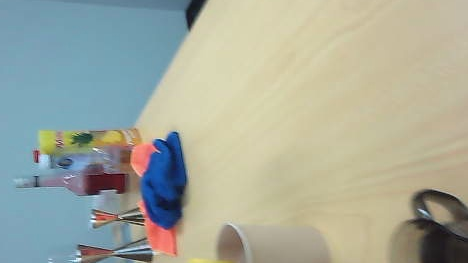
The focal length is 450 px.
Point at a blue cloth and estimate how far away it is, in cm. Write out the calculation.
Pixel: (164, 179)
Opposite edges: (164, 141), (164, 227)
Apparent size = 227 − 141 = 86 px
Physical size ≈ 15.9 cm
Depth = focal length × physical size / apparent size = 450 × 15.9 / 86 = 83.2 cm
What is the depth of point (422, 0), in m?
0.34
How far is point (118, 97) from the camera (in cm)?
241.2
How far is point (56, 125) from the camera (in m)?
2.21
